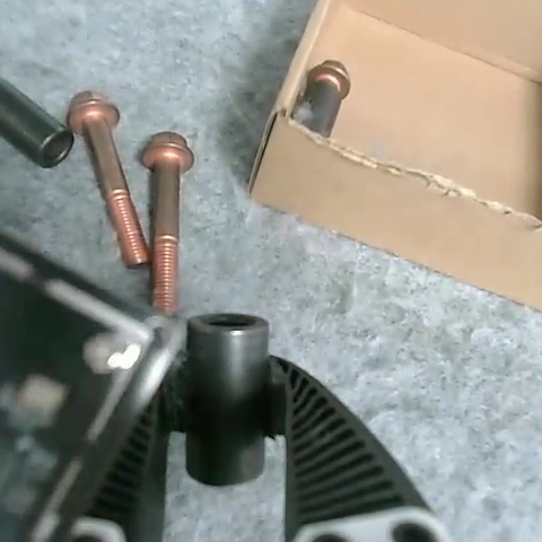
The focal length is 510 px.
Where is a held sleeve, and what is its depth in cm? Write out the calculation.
Pixel: (226, 425)
Edge pixels: (183, 404), (271, 391)
Span in the image = sqrt((271 - 183)^2 + (404 - 391)^2) = 89 px
Real span: about 2.0 cm
Depth = focal length * real span / span in the image = 510 * 2.0 / 89 = 11.5 cm
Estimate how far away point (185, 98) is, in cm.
22.6
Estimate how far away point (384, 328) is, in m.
0.193
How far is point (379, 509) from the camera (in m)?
0.079
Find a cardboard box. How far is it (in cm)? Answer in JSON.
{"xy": [409, 221], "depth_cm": 18.9}
